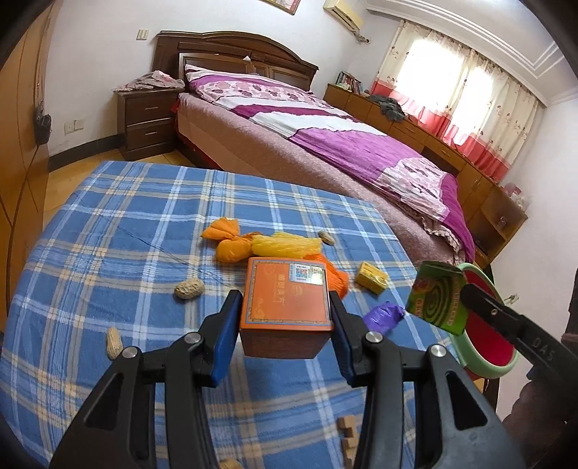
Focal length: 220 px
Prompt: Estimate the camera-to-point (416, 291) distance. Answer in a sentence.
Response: Point (416, 291) has a depth from the camera of 17.7 centimetres.

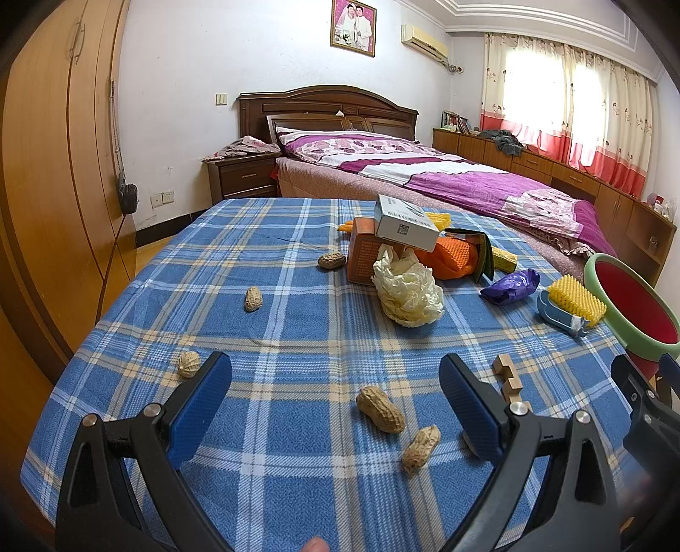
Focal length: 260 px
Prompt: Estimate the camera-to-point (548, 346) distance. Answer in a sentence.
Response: Point (548, 346) has a depth from the camera of 17.2 centimetres.

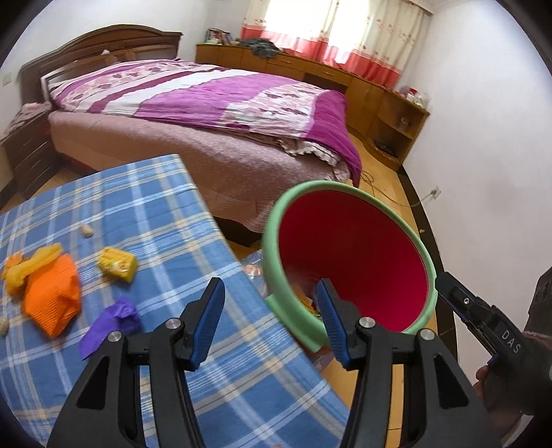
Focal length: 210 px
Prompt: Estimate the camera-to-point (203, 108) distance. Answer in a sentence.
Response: Point (203, 108) has a depth from the camera of 64.1 centimetres.

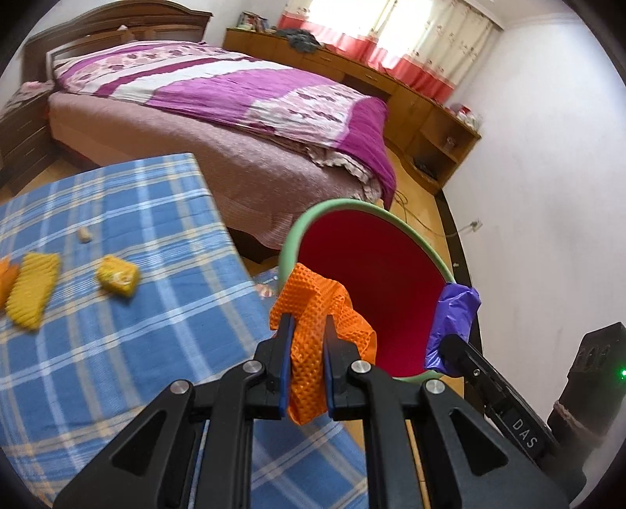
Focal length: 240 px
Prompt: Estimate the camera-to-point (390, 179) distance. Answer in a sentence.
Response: Point (390, 179) has a depth from the camera of 61.8 centimetres.

